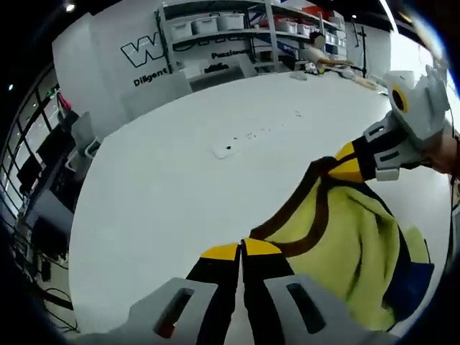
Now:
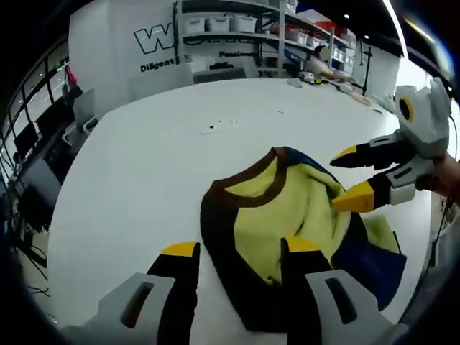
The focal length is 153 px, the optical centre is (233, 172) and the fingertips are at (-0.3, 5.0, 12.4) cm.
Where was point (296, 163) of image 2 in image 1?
[338, 188]
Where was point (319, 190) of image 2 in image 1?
[369, 219]
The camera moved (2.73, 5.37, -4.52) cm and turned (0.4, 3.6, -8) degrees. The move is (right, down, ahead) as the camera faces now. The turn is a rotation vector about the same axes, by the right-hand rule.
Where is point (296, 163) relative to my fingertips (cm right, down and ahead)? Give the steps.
Match in image 1: (338, 188)
Lens distortion: too large to triangulate
Depth by eye ≈ 22.4 cm
Right of the camera ≈ 9.9 cm
Down from the camera ≈ -1.4 cm
Offset = (right, down, depth) − fingertips = (9.9, -1.4, 22.4) − (-0.3, 5.0, 12.4) = (10.2, -6.4, 10.0) cm
Between the fingers? no
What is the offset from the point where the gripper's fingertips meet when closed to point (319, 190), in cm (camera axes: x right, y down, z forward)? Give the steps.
Match in image 1: (369, 219)
Lens distortion: too large to triangulate
Depth by eye ≈ 18.1 cm
Right of the camera ≈ 11.6 cm
Down from the camera ≈ 2.3 cm
Offset = (right, down, depth) − fingertips = (11.6, 2.3, 18.1) − (-0.3, 5.0, 12.4) = (11.9, -2.7, 5.7) cm
Between the fingers? no
